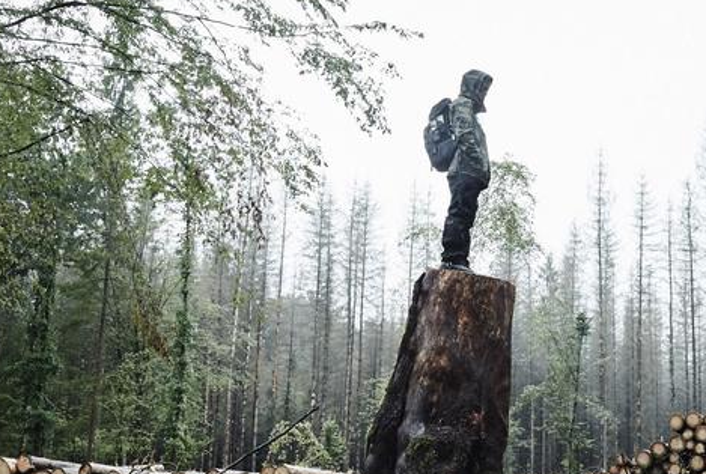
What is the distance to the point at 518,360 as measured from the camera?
1876 inches

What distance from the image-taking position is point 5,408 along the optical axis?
23386mm

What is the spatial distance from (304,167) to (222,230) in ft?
3.66

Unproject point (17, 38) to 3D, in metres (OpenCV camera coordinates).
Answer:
(-3.31, -2.00, 8.47)

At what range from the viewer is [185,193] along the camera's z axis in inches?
328

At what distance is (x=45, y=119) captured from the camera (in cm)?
874

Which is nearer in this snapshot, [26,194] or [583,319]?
[26,194]

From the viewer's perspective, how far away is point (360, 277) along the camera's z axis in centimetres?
4220

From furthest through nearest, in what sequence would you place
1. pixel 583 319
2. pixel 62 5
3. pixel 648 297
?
pixel 648 297 → pixel 583 319 → pixel 62 5

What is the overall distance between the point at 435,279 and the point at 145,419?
62.9 feet

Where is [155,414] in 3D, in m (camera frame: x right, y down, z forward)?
(-5.35, 5.05, 22.32)

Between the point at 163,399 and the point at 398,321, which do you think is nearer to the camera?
the point at 163,399

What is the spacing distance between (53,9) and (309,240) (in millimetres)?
35659

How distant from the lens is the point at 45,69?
8.53 m

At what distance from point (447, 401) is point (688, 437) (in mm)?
4326

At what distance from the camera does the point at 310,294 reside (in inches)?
1861

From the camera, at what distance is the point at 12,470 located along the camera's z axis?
35.0 feet

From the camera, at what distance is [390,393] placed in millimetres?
5219

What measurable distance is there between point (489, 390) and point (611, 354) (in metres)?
45.5

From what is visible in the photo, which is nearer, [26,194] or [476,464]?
[476,464]

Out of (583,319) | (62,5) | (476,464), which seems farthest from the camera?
(583,319)

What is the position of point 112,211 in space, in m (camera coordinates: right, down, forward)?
(-2.67, -0.27, 9.31)

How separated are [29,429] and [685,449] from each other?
18.2 m
